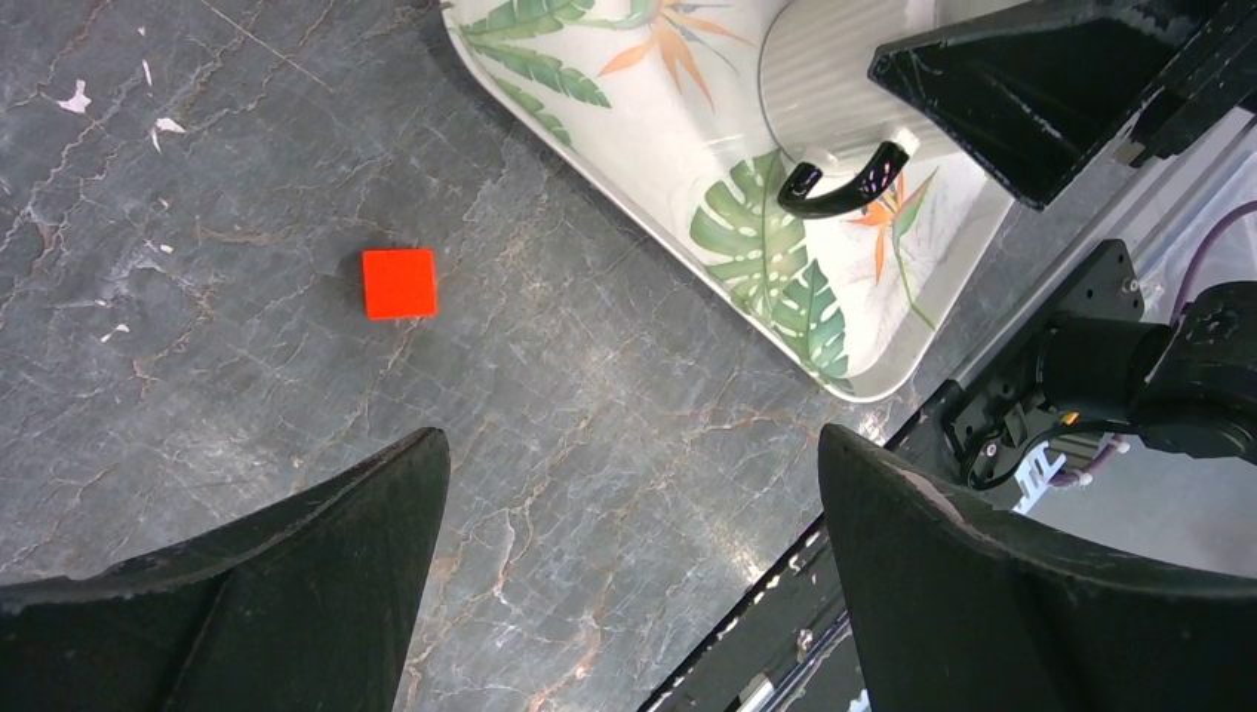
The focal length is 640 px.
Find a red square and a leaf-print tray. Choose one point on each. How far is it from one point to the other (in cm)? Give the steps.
Red square: pixel (399, 270), depth ≈ 23.4 cm
Leaf-print tray: pixel (621, 74), depth ≈ 28.1 cm
Gap across the image ≈ 12.2 cm
Depth gap = 28.1 − 23.4 = 4.7 cm
Total distance = √(gap across the image² + depth gap²) = √(12.2² + 4.7²) = 13.1 cm
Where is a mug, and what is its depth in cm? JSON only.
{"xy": [848, 132], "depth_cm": 27.3}
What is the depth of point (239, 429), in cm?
24.1
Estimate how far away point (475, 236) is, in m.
0.27
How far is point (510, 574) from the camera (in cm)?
29.5
